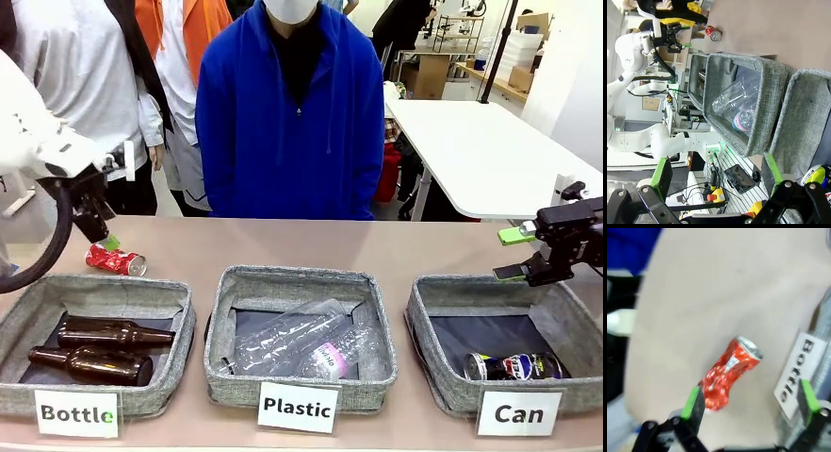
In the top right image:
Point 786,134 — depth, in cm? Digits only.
28.0
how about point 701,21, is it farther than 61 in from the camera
no
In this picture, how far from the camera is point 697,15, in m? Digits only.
1.078
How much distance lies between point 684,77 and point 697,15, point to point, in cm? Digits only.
117.2
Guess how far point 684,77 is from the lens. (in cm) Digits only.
218.4
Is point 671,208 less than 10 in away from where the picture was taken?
no
